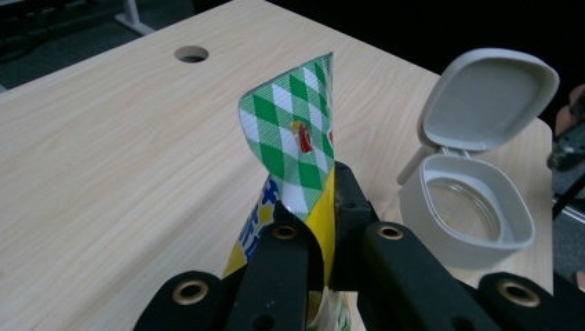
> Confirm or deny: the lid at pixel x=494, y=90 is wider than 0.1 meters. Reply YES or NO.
NO
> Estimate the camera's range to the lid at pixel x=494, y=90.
20.4 centimeters
